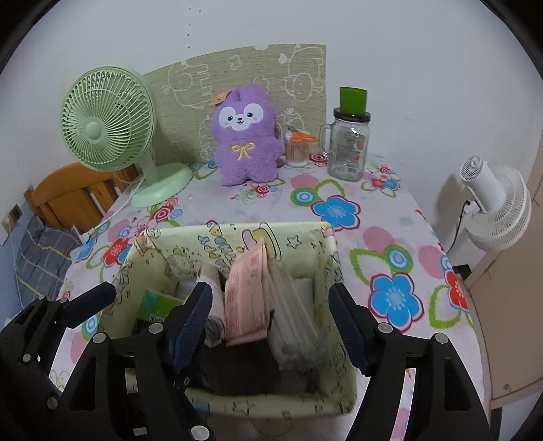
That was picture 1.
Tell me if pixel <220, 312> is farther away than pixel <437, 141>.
No
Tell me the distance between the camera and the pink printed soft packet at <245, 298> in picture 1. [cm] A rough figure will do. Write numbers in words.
Fifteen centimetres
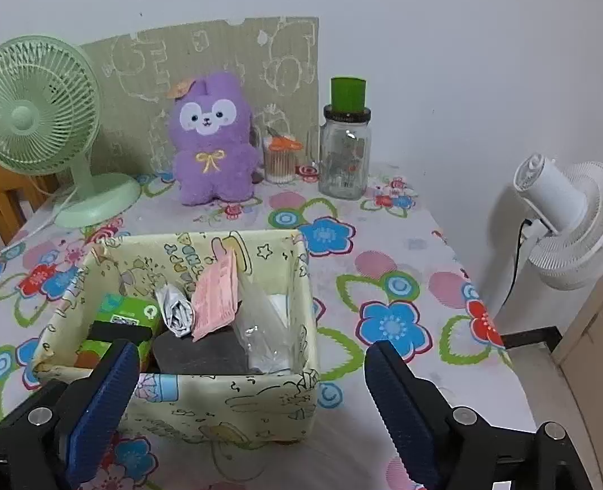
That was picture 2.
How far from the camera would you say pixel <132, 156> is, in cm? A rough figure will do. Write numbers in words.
Sixty-one centimetres
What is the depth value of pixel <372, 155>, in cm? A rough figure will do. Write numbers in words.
Sixty-six centimetres
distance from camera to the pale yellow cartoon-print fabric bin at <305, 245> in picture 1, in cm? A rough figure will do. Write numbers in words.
Nineteen centimetres
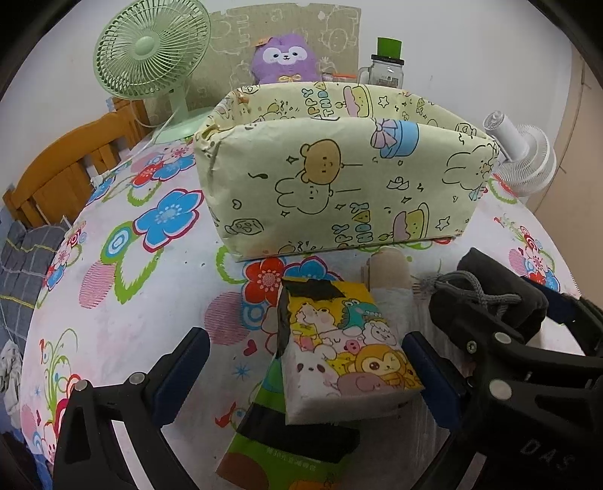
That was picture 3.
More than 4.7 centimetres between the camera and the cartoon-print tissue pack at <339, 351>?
Yes
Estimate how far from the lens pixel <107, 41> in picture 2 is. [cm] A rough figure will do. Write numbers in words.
Forty-seven centimetres
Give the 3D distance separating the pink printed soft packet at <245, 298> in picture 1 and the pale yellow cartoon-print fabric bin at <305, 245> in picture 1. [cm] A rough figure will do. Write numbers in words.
Eight centimetres
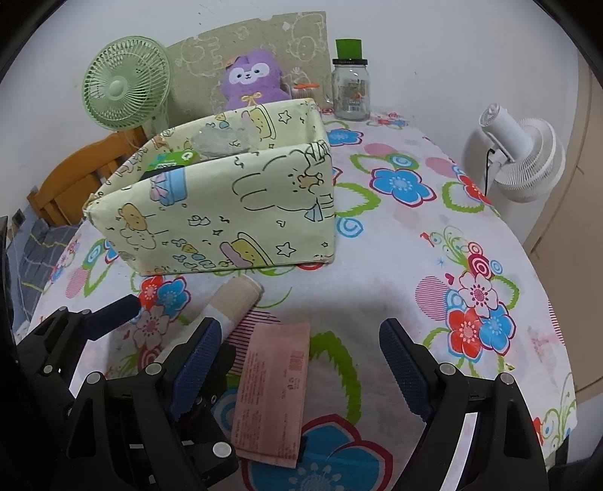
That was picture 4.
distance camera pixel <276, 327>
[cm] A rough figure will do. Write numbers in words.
Fifteen centimetres
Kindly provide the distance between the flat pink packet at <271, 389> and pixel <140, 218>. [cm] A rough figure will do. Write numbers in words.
Fourteen centimetres
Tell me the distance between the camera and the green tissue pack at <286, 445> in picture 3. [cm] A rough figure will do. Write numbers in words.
Eight centimetres
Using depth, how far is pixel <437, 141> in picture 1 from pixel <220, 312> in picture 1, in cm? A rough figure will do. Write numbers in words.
Sixty-eight centimetres
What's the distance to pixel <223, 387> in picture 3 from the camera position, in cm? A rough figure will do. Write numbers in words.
Eleven centimetres
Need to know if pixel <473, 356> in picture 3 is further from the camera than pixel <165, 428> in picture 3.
No
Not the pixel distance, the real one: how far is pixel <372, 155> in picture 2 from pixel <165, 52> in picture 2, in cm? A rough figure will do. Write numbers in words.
Forty-four centimetres
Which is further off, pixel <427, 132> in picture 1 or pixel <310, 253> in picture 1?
Pixel <427, 132> in picture 1
